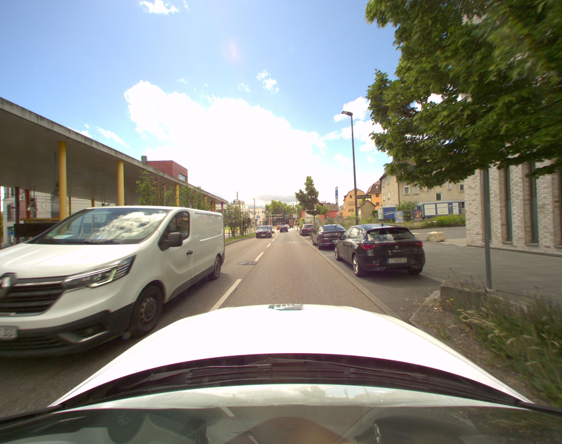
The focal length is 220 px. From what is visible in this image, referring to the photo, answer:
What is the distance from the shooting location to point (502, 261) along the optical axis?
6779mm

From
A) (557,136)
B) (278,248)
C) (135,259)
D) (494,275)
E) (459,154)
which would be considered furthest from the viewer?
(278,248)

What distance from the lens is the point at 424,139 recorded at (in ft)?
8.27

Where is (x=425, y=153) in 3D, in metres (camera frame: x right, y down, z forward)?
(1.84, -0.86, 2.71)

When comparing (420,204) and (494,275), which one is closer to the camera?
(494,275)

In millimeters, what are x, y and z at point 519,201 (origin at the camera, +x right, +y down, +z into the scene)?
(9058, -763, 8091)

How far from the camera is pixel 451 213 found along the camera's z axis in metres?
21.2

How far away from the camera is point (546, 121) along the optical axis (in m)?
1.99

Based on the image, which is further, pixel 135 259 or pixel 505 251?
pixel 505 251

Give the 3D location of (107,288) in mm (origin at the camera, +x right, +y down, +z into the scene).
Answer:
(-2170, 818, 2706)

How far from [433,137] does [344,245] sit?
5.03 meters

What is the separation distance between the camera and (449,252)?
9055 mm

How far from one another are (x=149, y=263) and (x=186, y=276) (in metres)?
1.23

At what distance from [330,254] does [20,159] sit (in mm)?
16493

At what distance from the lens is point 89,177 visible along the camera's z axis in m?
15.0

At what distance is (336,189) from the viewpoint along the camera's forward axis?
1637cm

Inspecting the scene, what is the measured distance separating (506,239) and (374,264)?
7814mm

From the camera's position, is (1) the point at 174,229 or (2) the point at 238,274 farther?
(2) the point at 238,274

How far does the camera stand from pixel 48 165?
12354 mm

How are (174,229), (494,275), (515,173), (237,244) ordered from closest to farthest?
(174,229)
(494,275)
(515,173)
(237,244)

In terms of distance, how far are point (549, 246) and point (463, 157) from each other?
27.1 ft

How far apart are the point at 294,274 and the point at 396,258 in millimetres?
2861

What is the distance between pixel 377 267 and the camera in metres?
5.39
